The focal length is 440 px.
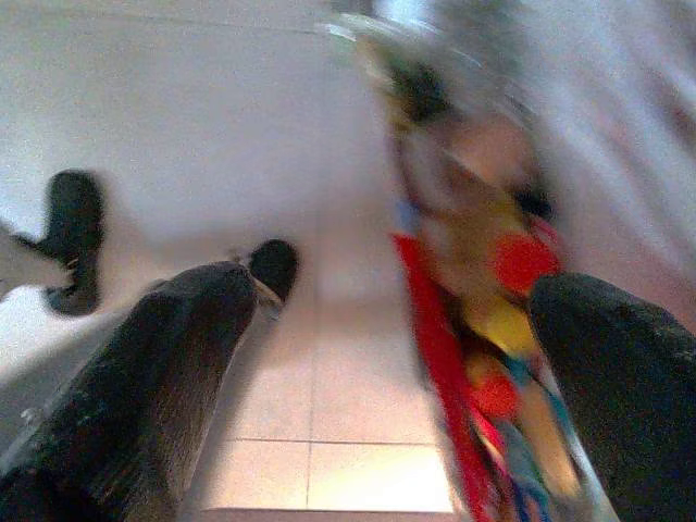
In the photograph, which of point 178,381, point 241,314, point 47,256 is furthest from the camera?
point 47,256

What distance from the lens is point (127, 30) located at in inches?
22.98

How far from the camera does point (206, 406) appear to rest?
8.1 cm

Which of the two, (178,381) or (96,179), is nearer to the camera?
(178,381)

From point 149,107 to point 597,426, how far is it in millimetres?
650

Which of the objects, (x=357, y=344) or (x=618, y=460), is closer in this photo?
(x=618, y=460)

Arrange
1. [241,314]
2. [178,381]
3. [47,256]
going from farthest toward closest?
[47,256] > [241,314] > [178,381]

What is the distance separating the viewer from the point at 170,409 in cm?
6.6

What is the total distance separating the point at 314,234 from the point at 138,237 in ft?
0.807

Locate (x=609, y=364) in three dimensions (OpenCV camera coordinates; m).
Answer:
(0.044, 0.019, 0.075)

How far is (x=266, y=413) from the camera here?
65.8 cm

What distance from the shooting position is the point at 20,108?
589 mm

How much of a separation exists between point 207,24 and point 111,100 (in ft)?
0.540

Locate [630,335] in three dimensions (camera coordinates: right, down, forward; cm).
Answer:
(4.5, 1.3, 7.0)

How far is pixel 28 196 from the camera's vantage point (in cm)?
59.3

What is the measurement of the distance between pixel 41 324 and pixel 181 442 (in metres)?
0.663

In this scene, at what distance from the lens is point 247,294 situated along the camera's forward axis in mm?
103

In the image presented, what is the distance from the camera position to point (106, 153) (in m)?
0.598

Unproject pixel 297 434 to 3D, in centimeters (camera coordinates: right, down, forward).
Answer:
(-7.8, 27.2, 66.3)

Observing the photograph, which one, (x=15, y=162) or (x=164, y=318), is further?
(x=15, y=162)

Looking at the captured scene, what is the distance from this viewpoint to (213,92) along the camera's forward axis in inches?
23.67

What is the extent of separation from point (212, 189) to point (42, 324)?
11.60 inches

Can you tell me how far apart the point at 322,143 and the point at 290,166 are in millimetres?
55
